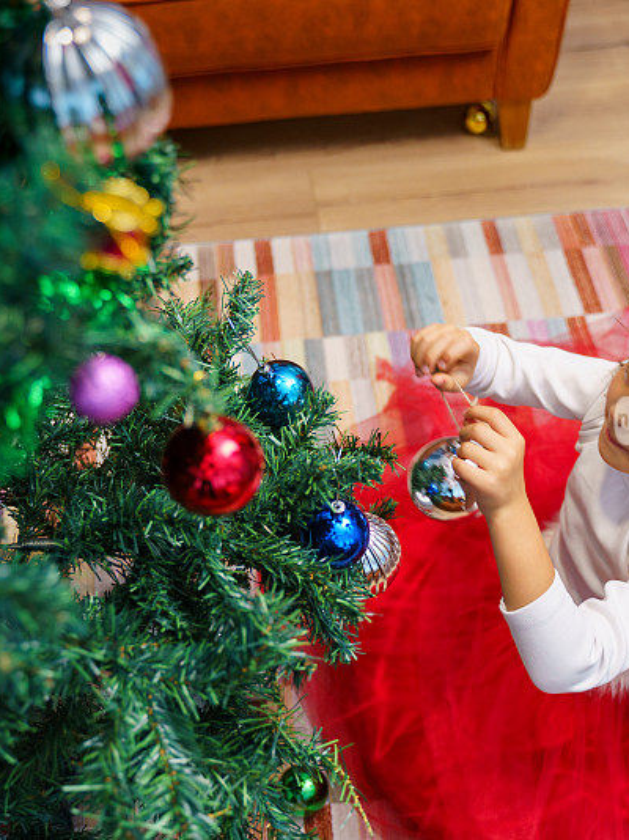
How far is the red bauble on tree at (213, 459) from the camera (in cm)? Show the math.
Opposite edges: (162, 466), (264, 466)
Real span ≈ 6.6 cm
Span in the image = 264 - 162 = 102 px
Focal length ≈ 850 px
Depth = focal length × real span / span in the image = 850 × 6.6 / 102 = 55.0 cm
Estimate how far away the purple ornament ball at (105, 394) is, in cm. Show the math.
Opposite edges: (105, 353), (105, 426)
Real span ≈ 4.2 cm
Span in the image = 426 - 353 = 73 px
Depth = focal length × real span / span in the image = 850 × 4.2 / 73 = 48.9 cm
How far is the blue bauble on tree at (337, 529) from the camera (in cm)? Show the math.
Opposite edges: (337, 498), (337, 569)
Real span ≈ 6.0 cm
Span in the image = 569 - 498 = 71 px
Depth = focal length × real span / span in the image = 850 × 6.0 / 71 = 71.8 cm
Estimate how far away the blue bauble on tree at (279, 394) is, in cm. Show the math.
Opposite edges: (300, 366), (257, 418)
Real span ≈ 6.2 cm
Span in the image = √((300 - 257)² + (418 - 366)²) = 67 px
Depth = focal length × real span / span in the image = 850 × 6.2 / 67 = 78.7 cm
